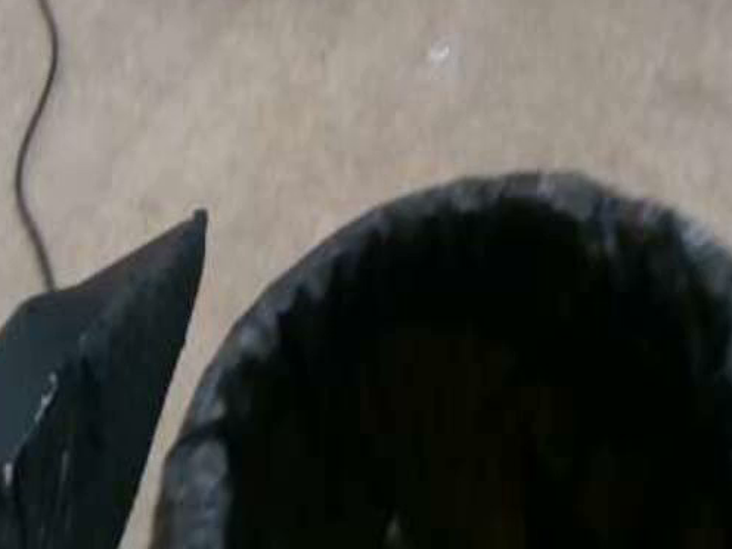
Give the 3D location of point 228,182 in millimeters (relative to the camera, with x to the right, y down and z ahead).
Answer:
(-139, -71, 753)

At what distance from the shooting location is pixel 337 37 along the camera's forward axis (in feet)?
2.82

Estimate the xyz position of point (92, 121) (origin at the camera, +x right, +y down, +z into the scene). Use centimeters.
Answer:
(-30.1, -12.7, 82.4)

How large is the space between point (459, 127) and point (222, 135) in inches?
10.07

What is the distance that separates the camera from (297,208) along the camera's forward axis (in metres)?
0.72

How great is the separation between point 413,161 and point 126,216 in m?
0.29

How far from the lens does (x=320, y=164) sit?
29.61 inches

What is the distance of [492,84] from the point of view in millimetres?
786

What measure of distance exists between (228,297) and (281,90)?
0.732 ft

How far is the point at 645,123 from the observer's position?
730 mm

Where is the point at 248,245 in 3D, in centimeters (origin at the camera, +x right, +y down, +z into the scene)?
(-11.1, -2.1, 70.8)

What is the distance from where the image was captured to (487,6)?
85.7 cm

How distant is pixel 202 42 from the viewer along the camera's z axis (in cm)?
87.7

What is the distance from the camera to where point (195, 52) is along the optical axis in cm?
86.9

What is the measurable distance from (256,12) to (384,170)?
10.81 inches

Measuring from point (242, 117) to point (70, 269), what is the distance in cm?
21.2

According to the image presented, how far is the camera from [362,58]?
2.737 ft
